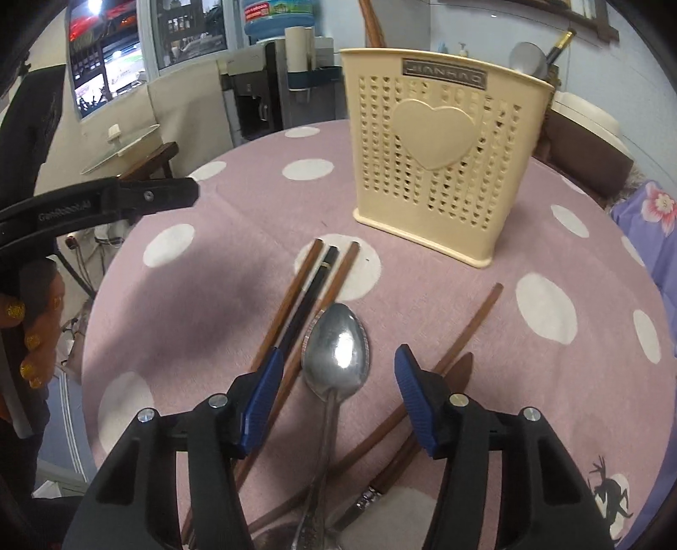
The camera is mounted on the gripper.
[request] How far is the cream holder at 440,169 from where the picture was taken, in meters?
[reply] approx. 0.156 meters
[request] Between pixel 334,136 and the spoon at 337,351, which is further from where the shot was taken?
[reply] pixel 334,136
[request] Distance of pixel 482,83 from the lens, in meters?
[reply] approx. 0.096 meters
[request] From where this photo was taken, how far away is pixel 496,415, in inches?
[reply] approx. 2.8 inches
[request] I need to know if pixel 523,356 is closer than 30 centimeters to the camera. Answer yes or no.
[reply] yes
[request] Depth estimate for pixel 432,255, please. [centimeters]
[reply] approx. 20.5 centimeters
